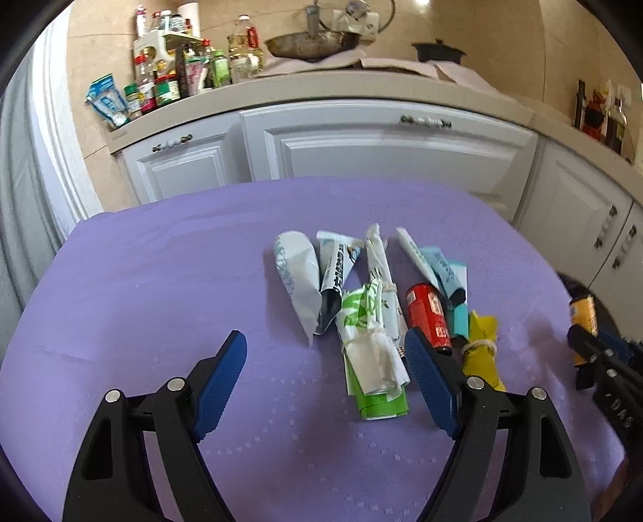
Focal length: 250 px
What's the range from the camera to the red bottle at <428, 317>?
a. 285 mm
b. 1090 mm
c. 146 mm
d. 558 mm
c. 146 mm
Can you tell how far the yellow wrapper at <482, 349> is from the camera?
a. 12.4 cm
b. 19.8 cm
a. 12.4 cm
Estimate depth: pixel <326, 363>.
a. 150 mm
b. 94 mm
a. 150 mm
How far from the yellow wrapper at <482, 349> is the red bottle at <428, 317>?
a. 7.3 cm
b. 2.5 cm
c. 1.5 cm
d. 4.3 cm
d. 4.3 cm
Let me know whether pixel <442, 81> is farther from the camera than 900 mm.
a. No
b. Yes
a. No
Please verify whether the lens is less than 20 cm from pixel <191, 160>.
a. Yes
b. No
b. No
